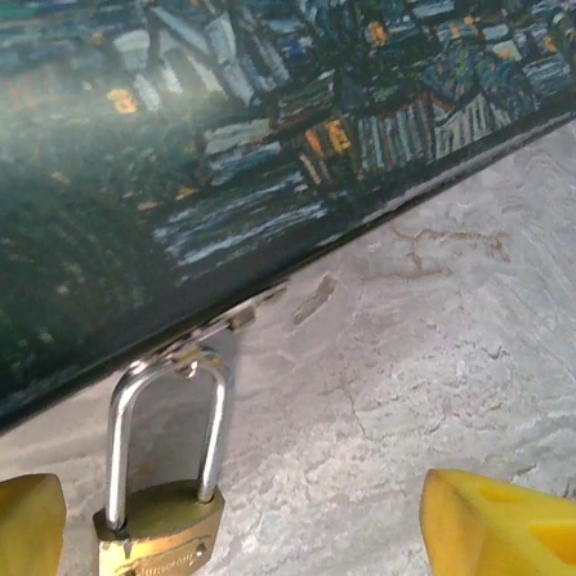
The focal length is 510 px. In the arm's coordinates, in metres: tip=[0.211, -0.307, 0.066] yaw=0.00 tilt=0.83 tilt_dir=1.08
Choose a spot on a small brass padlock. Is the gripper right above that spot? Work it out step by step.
Small brass padlock: pixel (156, 534)
Spot straight below the gripper: (168, 485)
Offset right in the picture ≈ -0.006 m
Offset up in the picture ≈ -0.009 m
Picture right, in the arm's axes = (cos(yaw), sin(yaw)) = (cos(0.00), sin(0.00)) = (1.000, 0.000)
Picture up, in the arm's axes = (-sin(yaw), cos(yaw)) = (0.000, 1.000)
Move = offset right × picture right + offset up × picture up = -0.006 × (1.000, 0.000) + (-0.009) × (0.000, 1.000) = (-0.006, -0.009) m
New position = tip + move = (0.211, -0.307) + (-0.006, -0.009) = (0.205, -0.316) m
Distance to move = √((-0.006)² + (-0.009)²) = 0.011 m
Lined up (within 0.02 m)? 0.011 < 0.02, so yes
